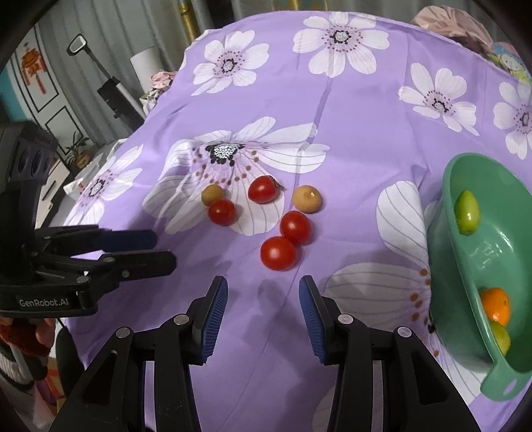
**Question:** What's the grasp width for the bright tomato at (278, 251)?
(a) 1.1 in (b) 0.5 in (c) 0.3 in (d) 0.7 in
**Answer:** a

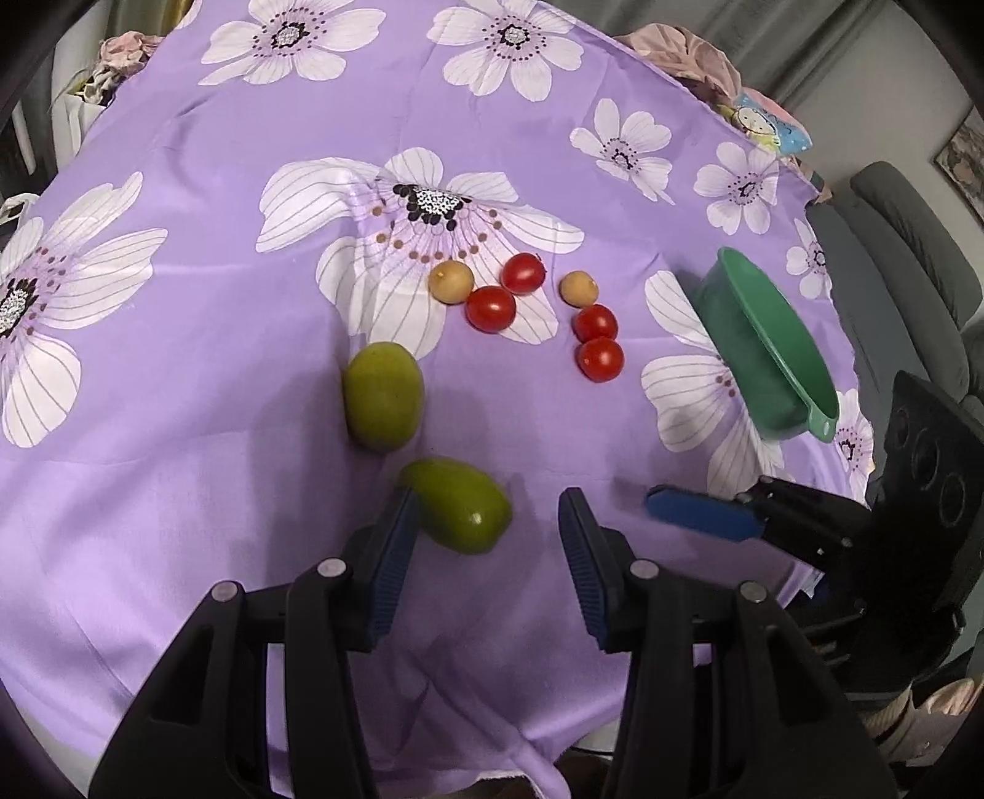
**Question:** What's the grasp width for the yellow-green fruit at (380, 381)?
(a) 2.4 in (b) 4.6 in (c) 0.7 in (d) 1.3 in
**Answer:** d

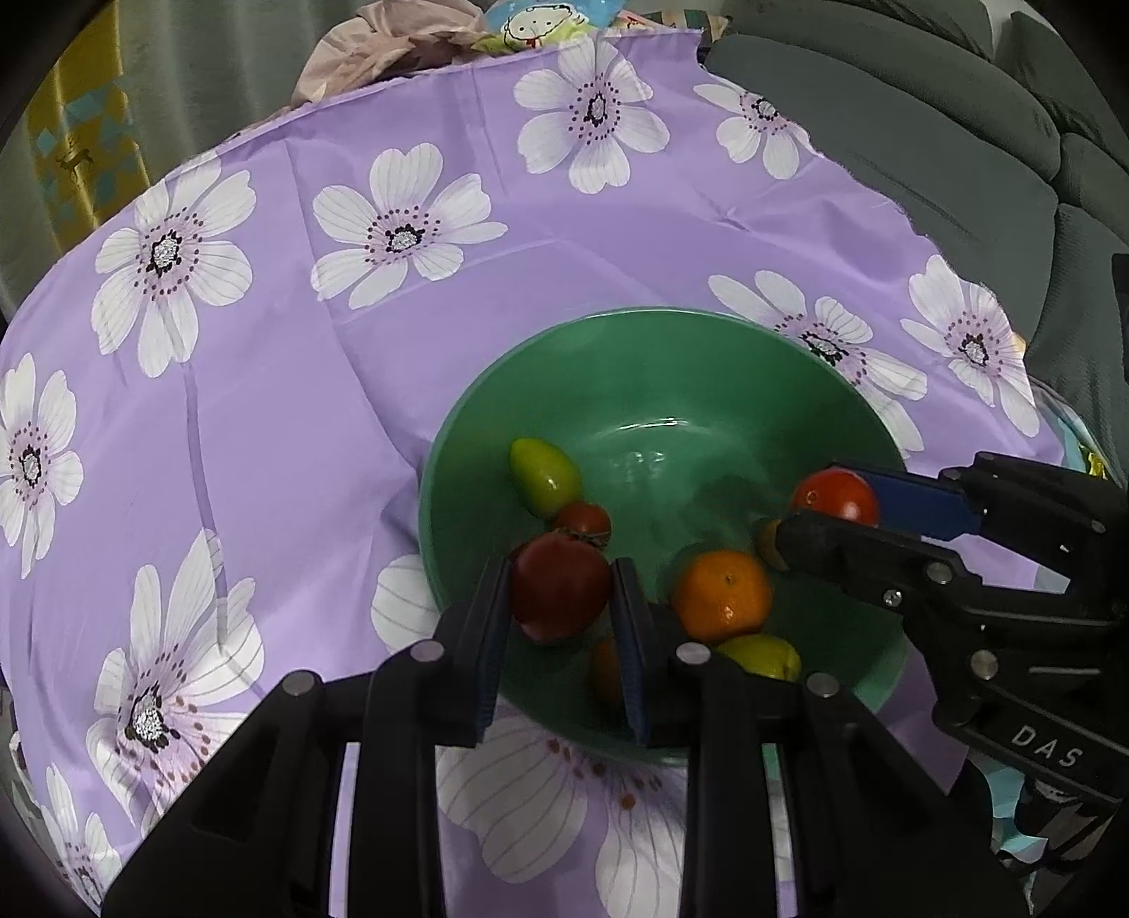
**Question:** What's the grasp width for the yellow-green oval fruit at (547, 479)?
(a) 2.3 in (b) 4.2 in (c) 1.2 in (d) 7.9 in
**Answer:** c

